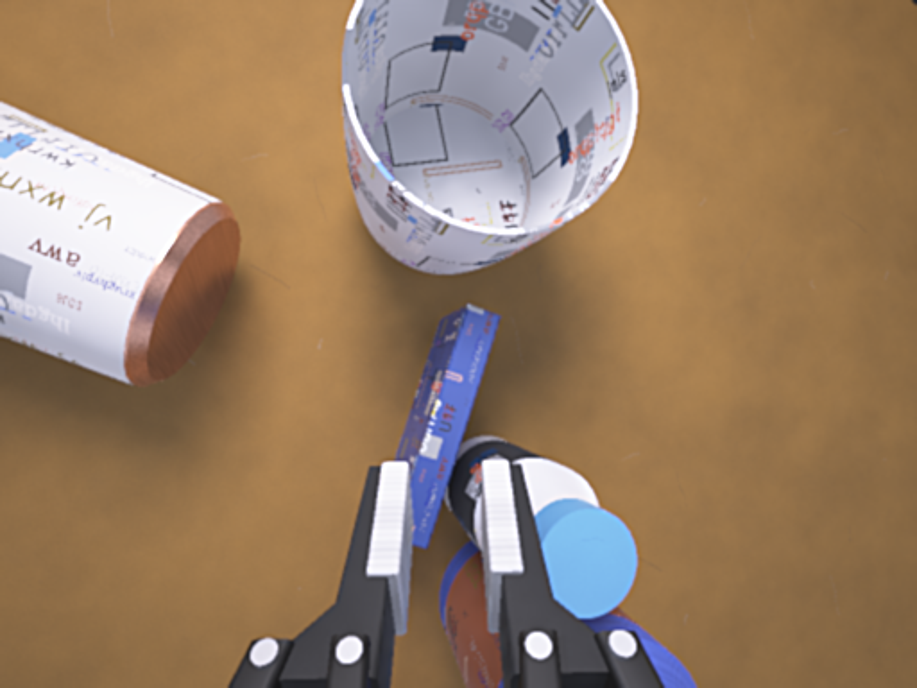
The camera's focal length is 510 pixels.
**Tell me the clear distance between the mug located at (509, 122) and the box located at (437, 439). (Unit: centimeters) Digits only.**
1.7

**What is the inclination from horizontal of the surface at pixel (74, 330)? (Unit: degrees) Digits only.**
41

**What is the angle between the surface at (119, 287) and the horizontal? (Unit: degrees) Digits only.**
9

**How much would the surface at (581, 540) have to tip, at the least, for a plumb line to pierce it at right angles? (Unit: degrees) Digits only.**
0

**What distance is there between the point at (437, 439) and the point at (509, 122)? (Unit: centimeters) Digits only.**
15.8

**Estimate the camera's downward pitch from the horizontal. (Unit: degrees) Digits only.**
77

